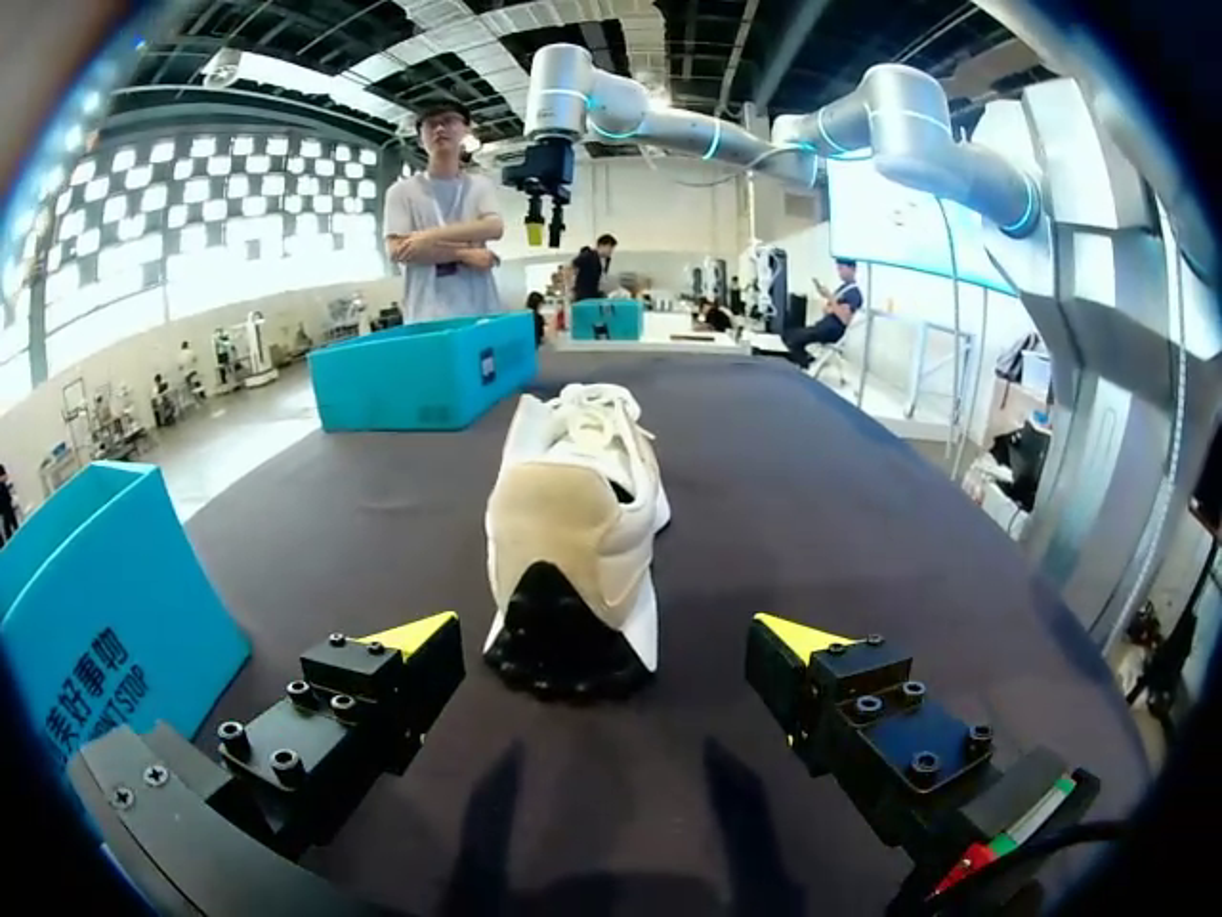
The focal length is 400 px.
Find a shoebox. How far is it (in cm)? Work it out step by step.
Pixel: (600, 319)
Edges: (571, 319), (642, 319)
Apparent span = 642 − 571 = 71 px
Actual span ≈ 29.8 cm
Distance from the camera = focal length × actual span / apparent span = 400 × 29.8 / 71 = 167.9 cm
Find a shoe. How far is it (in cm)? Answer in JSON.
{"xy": [579, 507], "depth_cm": 15.4}
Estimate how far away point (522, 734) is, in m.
0.159
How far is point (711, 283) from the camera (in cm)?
562.0
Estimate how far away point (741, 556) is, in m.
0.281
